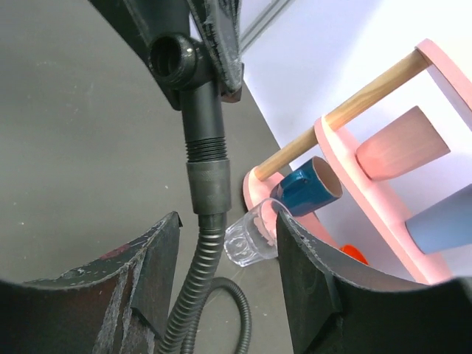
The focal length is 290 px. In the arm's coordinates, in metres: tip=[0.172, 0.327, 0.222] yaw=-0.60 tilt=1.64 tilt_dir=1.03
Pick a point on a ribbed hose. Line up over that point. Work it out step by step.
Ribbed hose: at (220, 283)
Spot straight below the gripper: (72, 323)
Offset right in the image ≈ 0.159 m
Offset up in the image ≈ 0.085 m
Image right, in the arm's axes = (cos(yaw), sin(yaw)) = (cos(-0.60), sin(-0.60)) = (0.825, -0.565)
Image up, in the arm's axes = (-sin(yaw), cos(yaw)) = (0.565, 0.825)
Move = offset right · image right + offset up · image up = 0.159 · (0.825, -0.565) + 0.085 · (0.565, 0.825) = (0.179, -0.020) m
New position = tip + move = (0.172, 0.327) + (0.179, -0.020) = (0.351, 0.307) m
Length of the move = √(0.179² + (-0.020)²) = 0.180 m
Lined up before moving (within 0.02 m)? 0.180 ≥ 0.02, so no
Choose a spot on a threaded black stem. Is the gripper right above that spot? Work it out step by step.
Threaded black stem: at (210, 149)
Spot straight below the gripper: (72, 323)
Offset right in the image ≈ -0.029 m (measured in the arm's xy plane; from this camera angle, the point appears right of the landing spot)
Offset up in the image ≈ 0.014 m
Image right, in the arm's axes = (cos(yaw), sin(yaw)) = (cos(-0.60), sin(-0.60)) = (0.825, -0.565)
Image up, in the arm's axes = (-sin(yaw), cos(yaw)) = (0.565, 0.825)
Move = offset right · image right + offset up · image up = -0.029 · (0.825, -0.565) + 0.014 · (0.565, 0.825) = (-0.016, 0.028) m
New position = tip + move = (0.172, 0.327) + (-0.016, 0.028) = (0.156, 0.355) m
Length of the move = √((-0.016)² + 0.028²) = 0.032 m
Lined up (within 0.02 m)? 0.032 ≥ 0.02, so no
